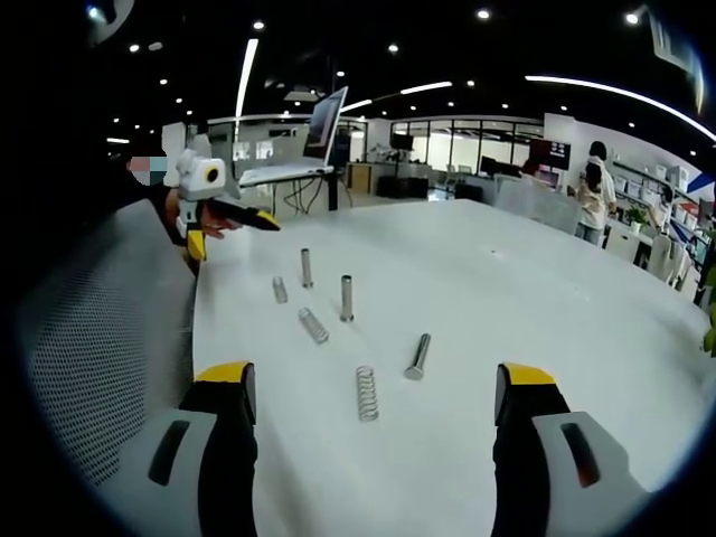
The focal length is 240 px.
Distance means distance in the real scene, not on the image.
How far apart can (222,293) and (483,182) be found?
15.552 ft

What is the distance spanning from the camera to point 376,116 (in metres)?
5.068

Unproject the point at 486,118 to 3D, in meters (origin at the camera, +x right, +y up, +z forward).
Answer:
(2.773, 3.433, 4.247)

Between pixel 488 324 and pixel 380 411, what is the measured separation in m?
0.186

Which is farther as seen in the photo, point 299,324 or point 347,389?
point 299,324

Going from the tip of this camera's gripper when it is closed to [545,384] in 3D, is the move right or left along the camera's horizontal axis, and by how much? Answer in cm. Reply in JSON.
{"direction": "right", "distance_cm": 7.1}

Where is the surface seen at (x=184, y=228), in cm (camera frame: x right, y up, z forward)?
(-26.3, 5.2, 26.3)

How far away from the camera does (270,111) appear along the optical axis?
4.479 metres

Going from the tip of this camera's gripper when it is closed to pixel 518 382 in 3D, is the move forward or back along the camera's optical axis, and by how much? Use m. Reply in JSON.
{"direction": "back", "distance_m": 0.049}

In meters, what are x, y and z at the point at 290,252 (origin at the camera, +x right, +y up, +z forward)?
(-0.162, 0.027, 0.482)

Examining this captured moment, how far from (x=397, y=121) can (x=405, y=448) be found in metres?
6.197

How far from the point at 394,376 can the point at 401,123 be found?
20.034ft

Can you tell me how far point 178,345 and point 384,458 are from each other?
0.273 metres

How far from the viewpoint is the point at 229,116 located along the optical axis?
416.4 centimetres

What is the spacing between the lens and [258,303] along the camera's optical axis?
31.2 cm

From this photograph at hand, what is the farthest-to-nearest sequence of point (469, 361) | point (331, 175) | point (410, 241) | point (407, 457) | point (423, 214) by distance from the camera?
point (423, 214), point (331, 175), point (410, 241), point (469, 361), point (407, 457)

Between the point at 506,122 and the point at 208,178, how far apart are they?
587.4 centimetres

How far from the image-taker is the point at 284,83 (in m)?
3.655

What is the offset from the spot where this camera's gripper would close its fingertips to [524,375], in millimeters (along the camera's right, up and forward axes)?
(65, 13, -46)

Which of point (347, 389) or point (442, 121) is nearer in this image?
point (347, 389)

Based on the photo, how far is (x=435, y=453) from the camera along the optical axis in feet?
0.441

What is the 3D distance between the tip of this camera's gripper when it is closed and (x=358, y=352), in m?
0.119

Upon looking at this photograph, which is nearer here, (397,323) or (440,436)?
(440,436)

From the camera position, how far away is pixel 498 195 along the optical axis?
106.7 centimetres

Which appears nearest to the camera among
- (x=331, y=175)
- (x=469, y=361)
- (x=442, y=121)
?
(x=469, y=361)

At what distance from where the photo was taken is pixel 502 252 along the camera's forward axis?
52.3cm

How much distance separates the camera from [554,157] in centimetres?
238.1
